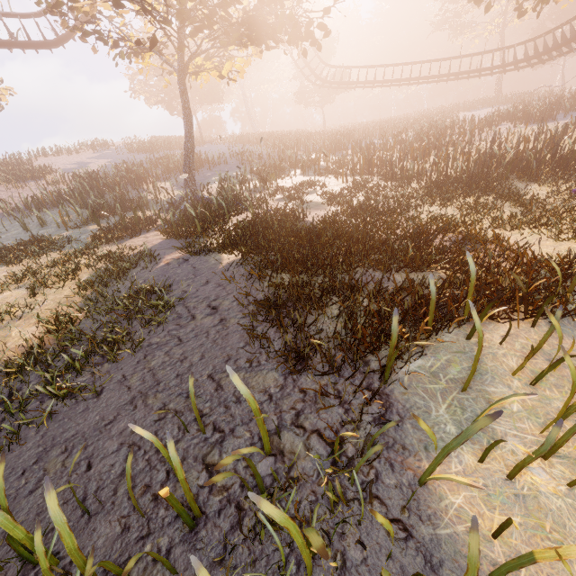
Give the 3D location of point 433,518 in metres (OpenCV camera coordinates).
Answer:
(1.23, 1.95, 2.43)

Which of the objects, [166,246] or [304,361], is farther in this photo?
[166,246]

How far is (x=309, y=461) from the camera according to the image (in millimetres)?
2863

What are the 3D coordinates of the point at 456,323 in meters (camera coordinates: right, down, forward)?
(2.64, 0.56, 4.51)

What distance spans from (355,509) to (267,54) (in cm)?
5935

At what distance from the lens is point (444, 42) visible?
205 feet

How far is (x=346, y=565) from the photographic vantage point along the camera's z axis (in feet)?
7.13

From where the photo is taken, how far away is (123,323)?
593cm

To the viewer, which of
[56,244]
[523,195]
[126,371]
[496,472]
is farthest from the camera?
[56,244]

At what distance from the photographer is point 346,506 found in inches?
97.0

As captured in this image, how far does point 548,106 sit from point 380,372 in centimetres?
3209

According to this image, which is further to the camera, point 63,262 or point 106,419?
point 63,262

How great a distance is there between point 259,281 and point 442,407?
426cm

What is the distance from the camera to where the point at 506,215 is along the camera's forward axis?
8.93m

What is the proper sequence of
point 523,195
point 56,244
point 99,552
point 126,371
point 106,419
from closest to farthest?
point 99,552 → point 106,419 → point 126,371 → point 523,195 → point 56,244

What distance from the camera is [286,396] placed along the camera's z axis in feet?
11.9

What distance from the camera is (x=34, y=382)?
15.3 feet

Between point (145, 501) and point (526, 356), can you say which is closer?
point (145, 501)

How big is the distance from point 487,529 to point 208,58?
65.1ft

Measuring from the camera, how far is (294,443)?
3053 millimetres

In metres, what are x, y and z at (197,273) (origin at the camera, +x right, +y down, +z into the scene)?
(-2.41, -0.40, 7.68)

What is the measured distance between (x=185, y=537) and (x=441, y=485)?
230 centimetres

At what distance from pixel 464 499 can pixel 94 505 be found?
347cm
